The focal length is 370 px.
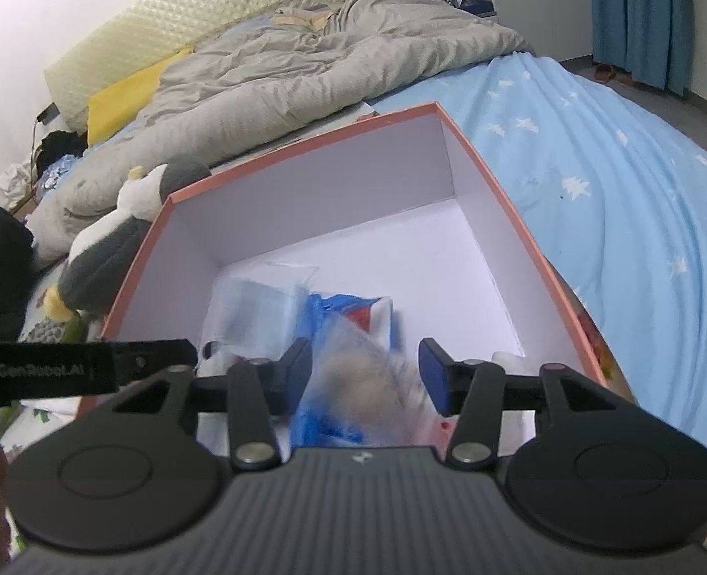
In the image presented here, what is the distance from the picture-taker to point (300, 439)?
20.4 cm

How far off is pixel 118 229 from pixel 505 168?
50.1 centimetres

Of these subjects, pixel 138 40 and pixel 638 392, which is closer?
pixel 638 392

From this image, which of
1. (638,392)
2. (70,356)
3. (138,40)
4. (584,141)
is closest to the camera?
(70,356)

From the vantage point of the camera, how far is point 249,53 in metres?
0.810

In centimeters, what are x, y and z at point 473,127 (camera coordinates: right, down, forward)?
(17.2, -22.9, 47.5)

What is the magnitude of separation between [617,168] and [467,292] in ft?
0.826

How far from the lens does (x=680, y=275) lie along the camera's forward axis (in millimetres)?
217

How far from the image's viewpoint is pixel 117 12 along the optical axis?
1.223m

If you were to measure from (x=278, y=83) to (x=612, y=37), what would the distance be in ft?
6.679

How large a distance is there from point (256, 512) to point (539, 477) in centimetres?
4.7

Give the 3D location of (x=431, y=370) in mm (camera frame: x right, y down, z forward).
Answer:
(27, 29, 123)

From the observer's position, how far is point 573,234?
0.305 m

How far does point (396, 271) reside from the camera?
351 millimetres

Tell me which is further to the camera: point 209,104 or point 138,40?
point 138,40

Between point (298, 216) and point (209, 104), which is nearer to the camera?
point (298, 216)

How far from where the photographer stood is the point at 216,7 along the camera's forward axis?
1340 mm

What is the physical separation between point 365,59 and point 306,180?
1.348 ft

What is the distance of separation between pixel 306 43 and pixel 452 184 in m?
0.672

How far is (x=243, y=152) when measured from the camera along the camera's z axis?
626mm

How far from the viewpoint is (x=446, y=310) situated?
305 millimetres

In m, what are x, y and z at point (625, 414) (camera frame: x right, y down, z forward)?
(0.061, 0.030, 0.063)

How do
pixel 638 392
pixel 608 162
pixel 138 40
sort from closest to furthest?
pixel 638 392 < pixel 608 162 < pixel 138 40
